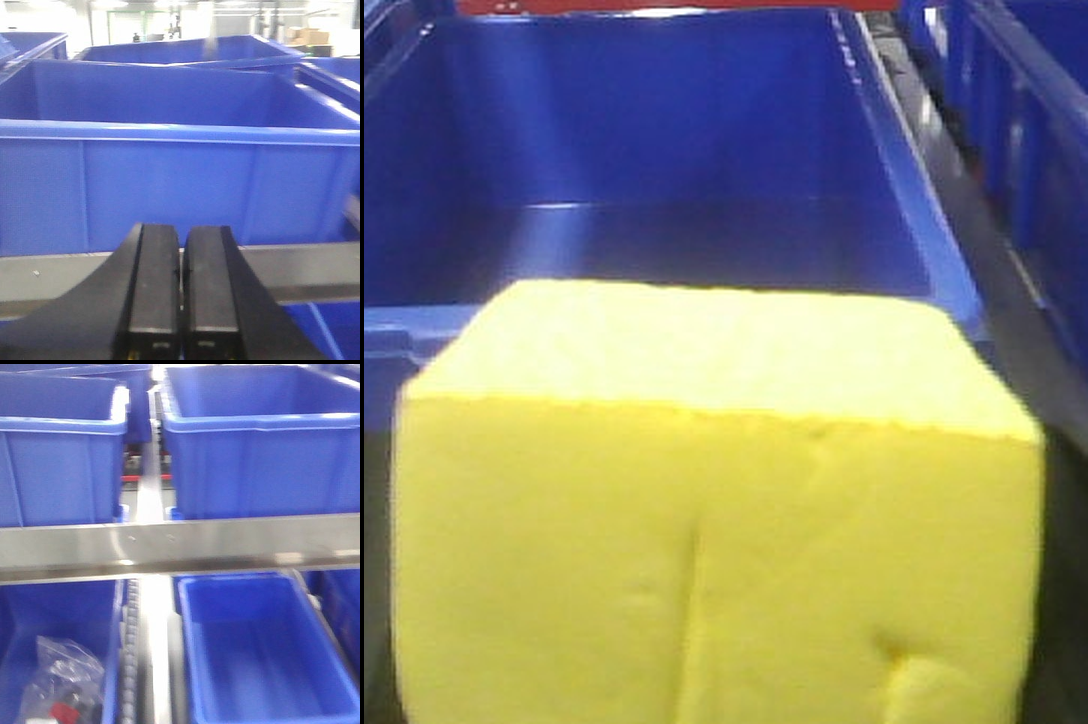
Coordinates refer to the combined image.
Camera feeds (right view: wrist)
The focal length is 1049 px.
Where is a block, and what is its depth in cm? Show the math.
Pixel: (710, 463)
Opposite edges: (392, 517), (1042, 517)
Span in the image = 1042 − 392 = 650 px
Real span ≈ 4.8 cm
Distance from the camera = focal length × real span / span in the image = 1049 × 4.8 / 650 = 7.7 cm
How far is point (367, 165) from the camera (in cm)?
66.2
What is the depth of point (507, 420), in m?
0.074
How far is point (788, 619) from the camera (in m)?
0.079
